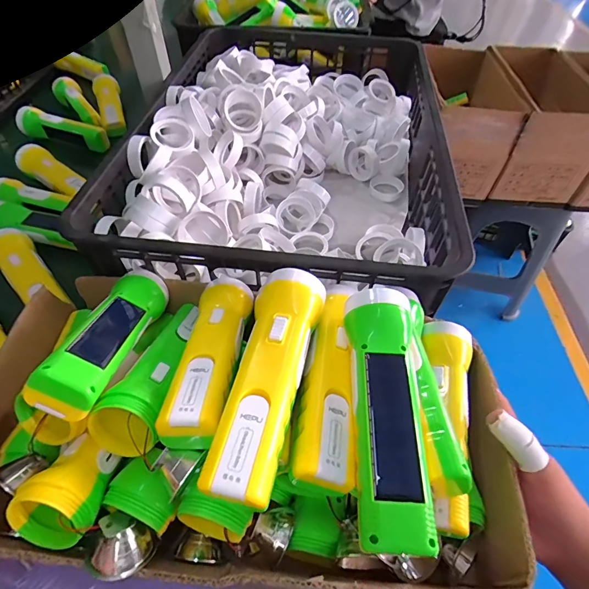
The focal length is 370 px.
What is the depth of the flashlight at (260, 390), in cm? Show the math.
Edge pixels: (303, 270), (231, 501)
Real size ≈ 17.1 cm
Apparent size = √((303 − 231)² + (501 − 270)²) = 242 px
Distance from the camera = focal length × real size ÷ apparent size = 370 × 17.1 ÷ 242 = 26.1 cm
